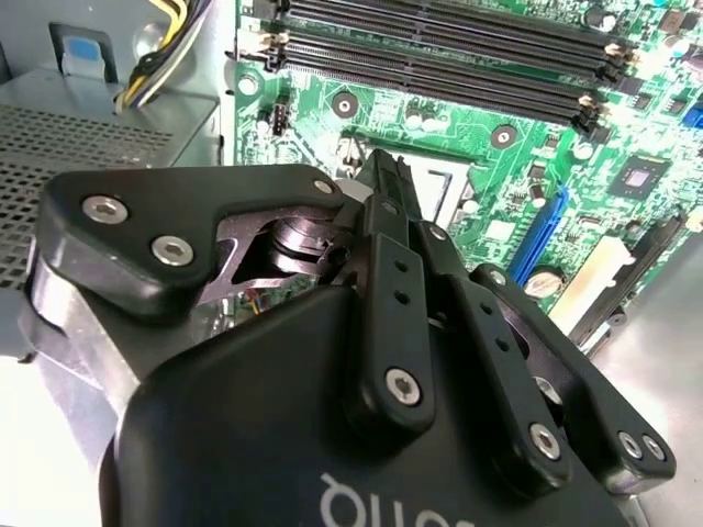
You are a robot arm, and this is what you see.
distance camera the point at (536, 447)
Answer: 7.0 cm.
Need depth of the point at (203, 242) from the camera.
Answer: 8.0 cm.
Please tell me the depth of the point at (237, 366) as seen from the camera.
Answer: 6.6 cm.
